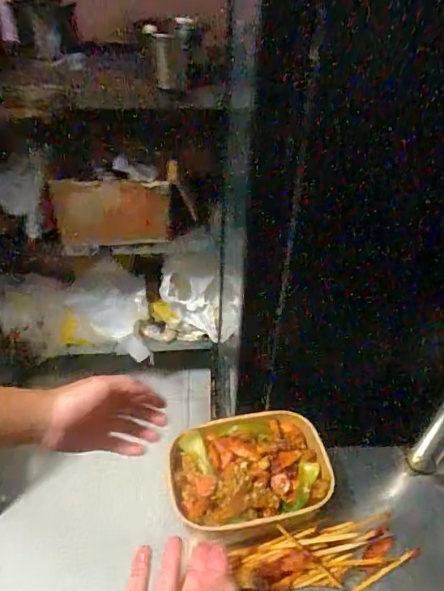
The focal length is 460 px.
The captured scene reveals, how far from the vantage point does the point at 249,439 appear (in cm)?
53.1

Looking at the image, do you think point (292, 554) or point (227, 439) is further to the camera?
point (227, 439)

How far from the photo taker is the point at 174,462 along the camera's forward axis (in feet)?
1.688

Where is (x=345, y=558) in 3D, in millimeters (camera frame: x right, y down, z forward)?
(129, 275, 479)

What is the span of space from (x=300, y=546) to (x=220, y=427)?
147 millimetres

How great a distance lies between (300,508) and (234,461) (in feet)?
0.283

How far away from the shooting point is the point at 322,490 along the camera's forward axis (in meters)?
0.480

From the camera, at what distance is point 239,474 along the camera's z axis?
488 mm

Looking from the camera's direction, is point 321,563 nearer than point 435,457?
Yes

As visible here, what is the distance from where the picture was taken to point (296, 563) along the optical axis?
0.467 metres

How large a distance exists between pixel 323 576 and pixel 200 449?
0.579 ft

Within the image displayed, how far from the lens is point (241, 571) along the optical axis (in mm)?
461

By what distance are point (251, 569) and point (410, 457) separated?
250mm

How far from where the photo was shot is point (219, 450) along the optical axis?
0.520 metres

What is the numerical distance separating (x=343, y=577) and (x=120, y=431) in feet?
0.971

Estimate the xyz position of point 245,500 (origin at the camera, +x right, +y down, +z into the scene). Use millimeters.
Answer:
(25, 211, 469)

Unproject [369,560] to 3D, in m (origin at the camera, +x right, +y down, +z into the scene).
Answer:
(0.155, 0.280, 0.482)

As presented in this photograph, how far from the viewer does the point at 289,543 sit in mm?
476

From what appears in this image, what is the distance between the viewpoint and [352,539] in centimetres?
48.2

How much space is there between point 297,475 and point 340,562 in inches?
3.65
